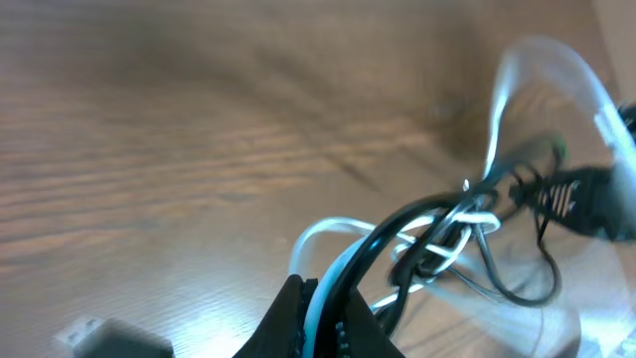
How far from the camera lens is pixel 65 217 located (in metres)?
0.272

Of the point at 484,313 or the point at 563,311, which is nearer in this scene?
the point at 484,313

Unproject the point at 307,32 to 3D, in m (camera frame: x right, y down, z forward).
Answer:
(-0.016, -0.178, 0.389)

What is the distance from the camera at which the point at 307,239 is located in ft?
1.179

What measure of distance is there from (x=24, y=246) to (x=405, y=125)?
1.364 ft

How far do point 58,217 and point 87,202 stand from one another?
0.95 inches

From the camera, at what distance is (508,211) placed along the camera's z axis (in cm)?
49.7

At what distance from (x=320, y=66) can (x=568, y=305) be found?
1.838 feet

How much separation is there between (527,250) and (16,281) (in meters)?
0.623

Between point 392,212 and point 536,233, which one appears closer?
point 392,212

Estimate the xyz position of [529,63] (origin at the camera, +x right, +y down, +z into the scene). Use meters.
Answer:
(0.367, -0.204, 0.562)

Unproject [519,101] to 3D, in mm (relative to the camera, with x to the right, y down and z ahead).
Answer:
(334, -130, 538)

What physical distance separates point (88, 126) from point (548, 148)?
2.170ft

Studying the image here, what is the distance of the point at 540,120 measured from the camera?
55.7cm

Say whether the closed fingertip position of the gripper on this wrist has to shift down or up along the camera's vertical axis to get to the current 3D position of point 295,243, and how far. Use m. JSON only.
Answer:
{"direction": "down", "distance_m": 0.036}

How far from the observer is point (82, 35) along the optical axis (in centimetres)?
29.3

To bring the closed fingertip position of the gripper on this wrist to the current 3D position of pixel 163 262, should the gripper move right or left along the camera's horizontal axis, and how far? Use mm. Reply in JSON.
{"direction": "left", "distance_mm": 145}

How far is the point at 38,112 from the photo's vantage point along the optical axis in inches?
10.76

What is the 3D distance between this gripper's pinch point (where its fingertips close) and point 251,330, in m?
0.267

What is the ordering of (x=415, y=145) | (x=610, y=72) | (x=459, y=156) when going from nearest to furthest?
(x=415, y=145) → (x=459, y=156) → (x=610, y=72)

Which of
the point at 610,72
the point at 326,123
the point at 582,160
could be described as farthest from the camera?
the point at 610,72

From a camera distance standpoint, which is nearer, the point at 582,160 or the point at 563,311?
the point at 563,311

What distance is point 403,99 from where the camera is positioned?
438 millimetres

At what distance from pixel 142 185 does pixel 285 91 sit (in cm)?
17.8

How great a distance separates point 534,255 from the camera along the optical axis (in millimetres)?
512

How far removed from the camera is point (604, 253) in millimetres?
592

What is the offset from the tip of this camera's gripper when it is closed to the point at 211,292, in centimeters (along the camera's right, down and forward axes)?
(-10.5, 7.7, 21.8)
